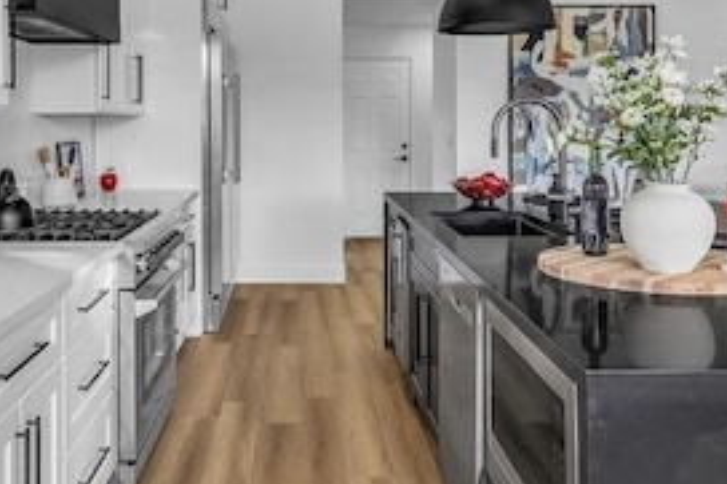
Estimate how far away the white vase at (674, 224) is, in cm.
191.2
